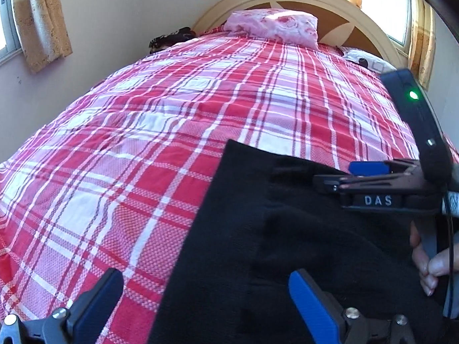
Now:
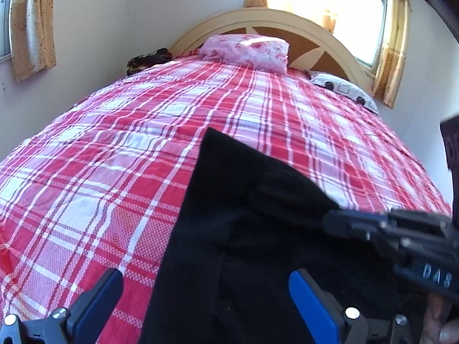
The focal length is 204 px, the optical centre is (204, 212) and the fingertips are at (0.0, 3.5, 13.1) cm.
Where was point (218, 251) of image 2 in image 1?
[239, 263]
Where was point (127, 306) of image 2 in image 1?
[125, 332]
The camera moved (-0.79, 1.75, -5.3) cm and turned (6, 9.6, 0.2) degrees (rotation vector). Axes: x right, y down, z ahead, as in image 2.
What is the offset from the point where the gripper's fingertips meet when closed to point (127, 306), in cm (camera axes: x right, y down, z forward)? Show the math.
Match in image 1: (125, 332)
Lens distortion: too large to triangulate
Depth by eye ≈ 15.3 cm
Right of the camera ≈ -6.7 cm
Down from the camera ≈ 8.1 cm
From the fingertips = (right, down, depth) - fingertips = (-6.7, 8.1, 15.3) - (0.0, 3.5, 13.1) = (-6.7, 4.6, 2.2) cm
Would closing now pinch that exact spot? no
